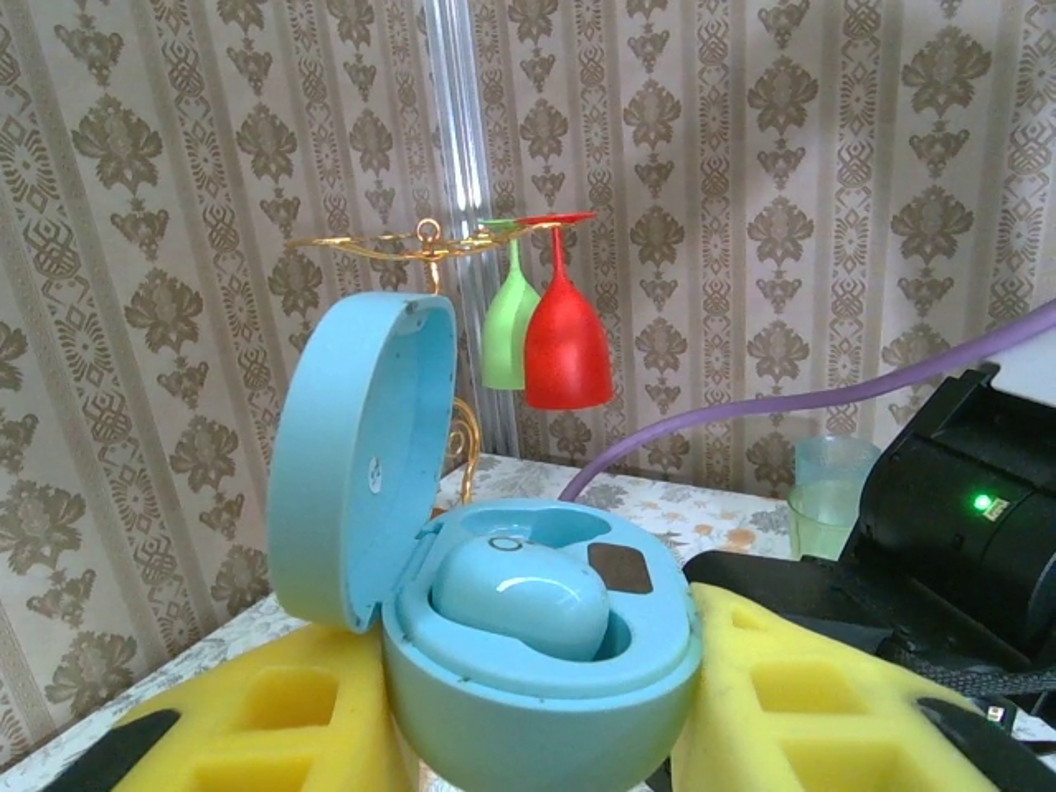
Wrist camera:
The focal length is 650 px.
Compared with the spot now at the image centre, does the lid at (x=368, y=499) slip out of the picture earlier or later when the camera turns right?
earlier

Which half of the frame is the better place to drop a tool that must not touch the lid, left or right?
right

